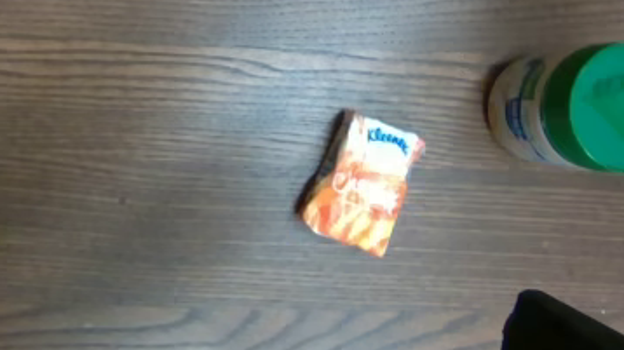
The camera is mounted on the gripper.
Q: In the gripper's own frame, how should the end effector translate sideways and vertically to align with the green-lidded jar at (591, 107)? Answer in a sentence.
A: It's 18 centimetres right and 5 centimetres down in the gripper's frame.
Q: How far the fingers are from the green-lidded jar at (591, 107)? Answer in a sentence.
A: Right now, the green-lidded jar at (591, 107) is 26 centimetres from the gripper tips.
